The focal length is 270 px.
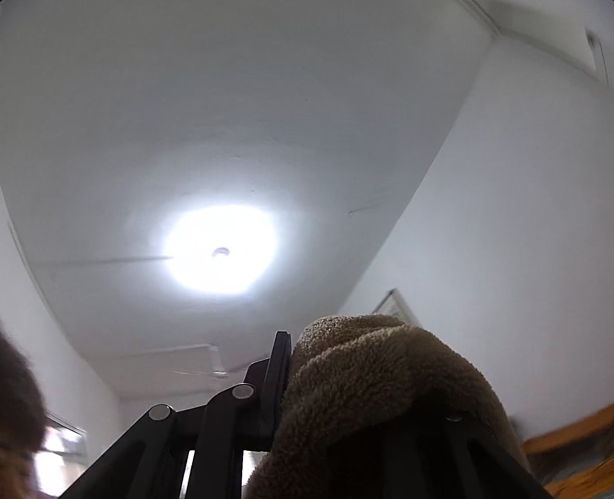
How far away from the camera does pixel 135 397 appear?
3.625 m

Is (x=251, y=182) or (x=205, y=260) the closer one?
(x=251, y=182)

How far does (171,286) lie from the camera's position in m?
2.423

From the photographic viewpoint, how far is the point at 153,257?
6.945 ft

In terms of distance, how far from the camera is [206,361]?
11.793 feet

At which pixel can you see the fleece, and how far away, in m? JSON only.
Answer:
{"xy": [380, 381], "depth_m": 0.059}

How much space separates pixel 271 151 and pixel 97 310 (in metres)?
2.394

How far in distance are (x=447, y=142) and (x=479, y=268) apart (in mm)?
1144

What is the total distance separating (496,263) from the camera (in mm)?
1734

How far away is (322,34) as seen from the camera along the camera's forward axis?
1356mm

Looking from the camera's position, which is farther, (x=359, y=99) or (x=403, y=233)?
(x=403, y=233)

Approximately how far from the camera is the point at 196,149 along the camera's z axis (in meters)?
1.647

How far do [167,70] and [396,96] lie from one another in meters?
1.651

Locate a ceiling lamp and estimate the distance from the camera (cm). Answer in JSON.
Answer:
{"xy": [221, 250], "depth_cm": 236.4}

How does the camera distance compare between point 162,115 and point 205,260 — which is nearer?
point 162,115

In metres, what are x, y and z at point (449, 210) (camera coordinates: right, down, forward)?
(1.238, -0.360, 2.147)

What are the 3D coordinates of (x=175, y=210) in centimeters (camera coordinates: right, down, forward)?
(-100.3, -31.0, 190.4)

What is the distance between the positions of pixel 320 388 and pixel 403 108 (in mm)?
2355

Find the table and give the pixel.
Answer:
(588,478)

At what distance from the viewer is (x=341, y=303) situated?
351.6cm
